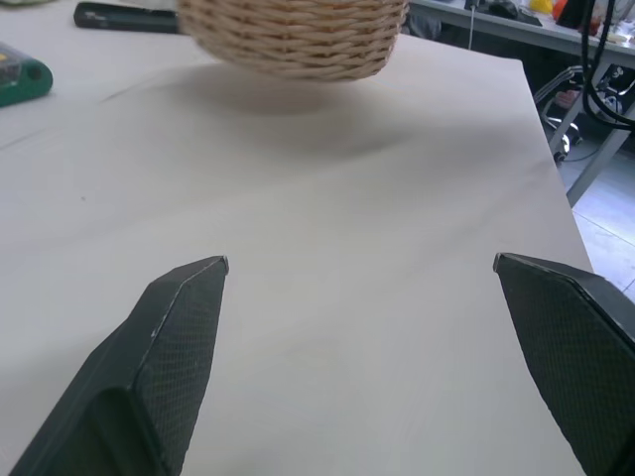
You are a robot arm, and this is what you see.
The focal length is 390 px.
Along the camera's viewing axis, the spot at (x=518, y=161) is 37cm out.
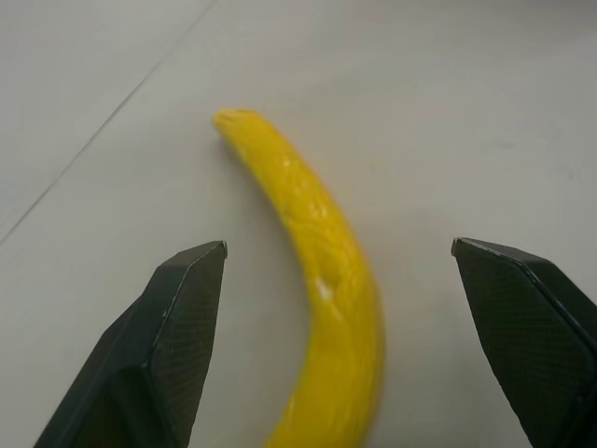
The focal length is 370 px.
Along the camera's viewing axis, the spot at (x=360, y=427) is 10cm out.
